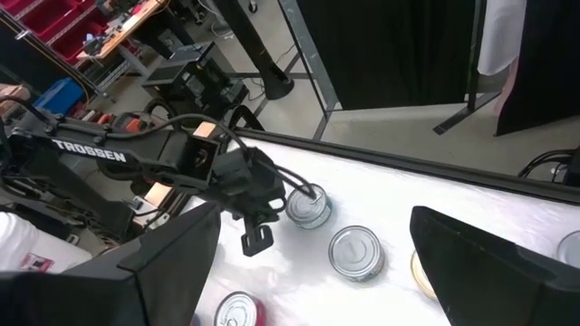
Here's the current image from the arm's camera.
the depth at point (188,181)?
About 0.40 meters.
Which one's further back, point (318,187) or point (144,99)?
Point (144,99).
How much farther from the camera is point (207,17) than point (341,83)?
About 2.42 meters.
When you look at this picture and think about how far things are from the camera, which would you say is nearer, point (241,31) or point (103,105)?
Point (241,31).
Could you work out the distance between point (241,31) and point (318,187)?
About 1.75 meters.
